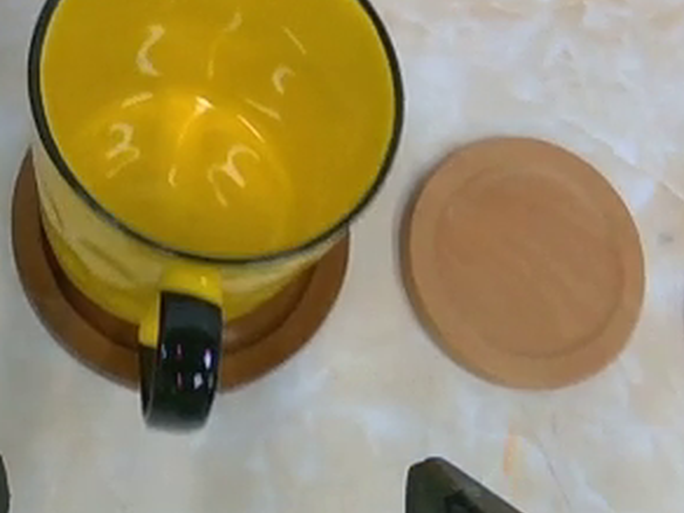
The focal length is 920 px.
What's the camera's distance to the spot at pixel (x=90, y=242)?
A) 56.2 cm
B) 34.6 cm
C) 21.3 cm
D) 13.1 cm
C

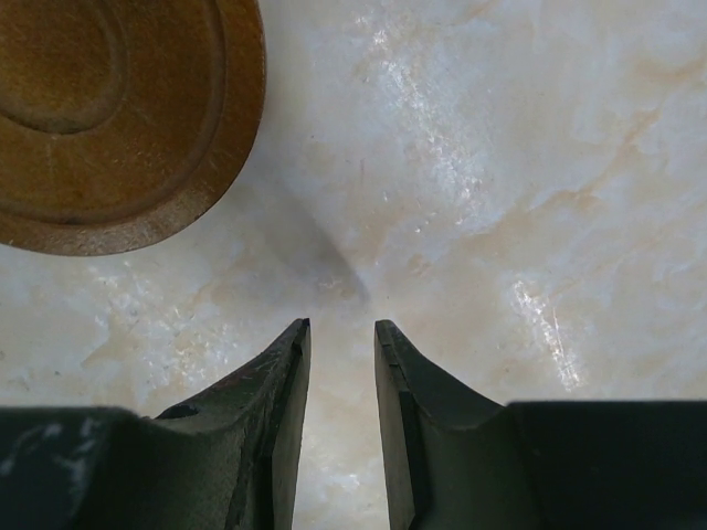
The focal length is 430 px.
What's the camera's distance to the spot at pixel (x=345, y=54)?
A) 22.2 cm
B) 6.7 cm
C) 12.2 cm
C

